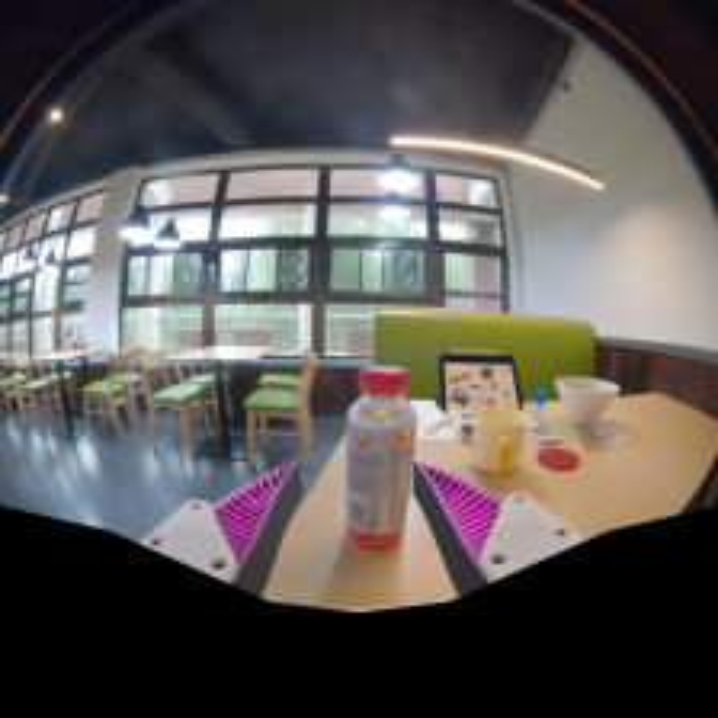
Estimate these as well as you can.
A string stretched from the yellow cup at (498, 440) to the white bowl at (584, 402) would measure 33 centimetres.
As for the yellow cup and the red cap, the farther away is the yellow cup.
The bottle measures 6 centimetres across.
Between the bottle and the white bowl, the one closer to the camera is the bottle.
